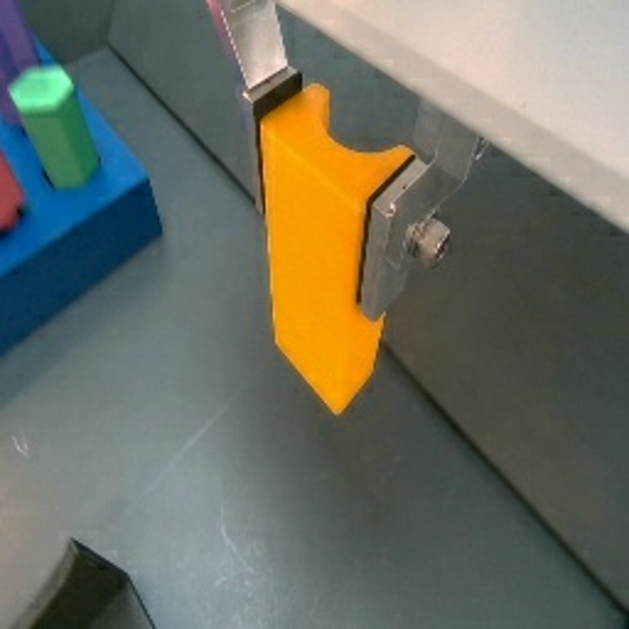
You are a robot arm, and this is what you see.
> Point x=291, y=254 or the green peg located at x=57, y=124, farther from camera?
The farther one is the green peg located at x=57, y=124.
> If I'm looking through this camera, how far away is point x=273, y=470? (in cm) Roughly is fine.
Depth: 26 cm.
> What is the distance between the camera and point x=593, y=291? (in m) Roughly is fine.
Close to 0.23 m.
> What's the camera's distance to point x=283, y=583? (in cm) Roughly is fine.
Estimated at 23 cm.
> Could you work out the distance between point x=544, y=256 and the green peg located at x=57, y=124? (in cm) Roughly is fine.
33 cm
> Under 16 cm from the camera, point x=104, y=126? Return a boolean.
false
